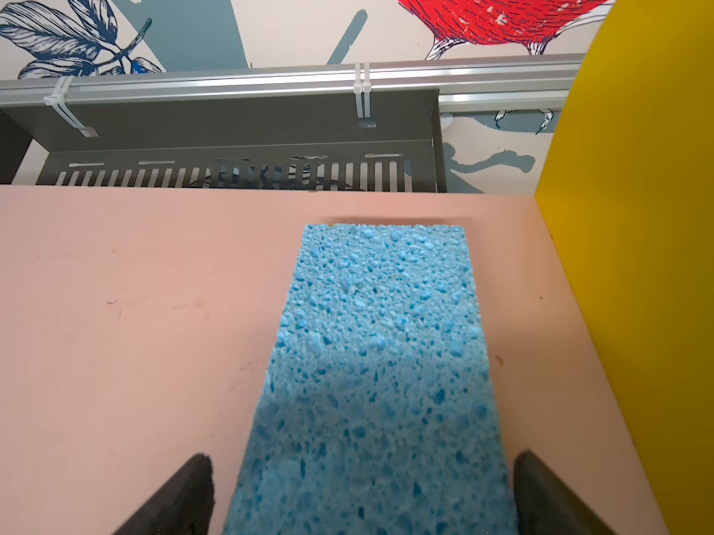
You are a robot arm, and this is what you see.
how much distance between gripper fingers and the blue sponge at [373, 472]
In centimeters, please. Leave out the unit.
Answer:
0.4
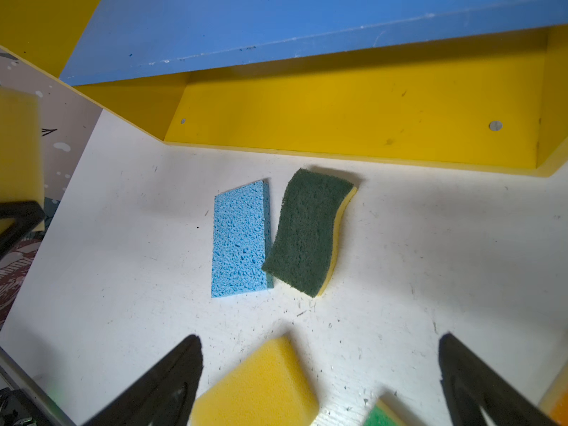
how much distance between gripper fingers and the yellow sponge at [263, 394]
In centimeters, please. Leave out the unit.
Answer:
15.6
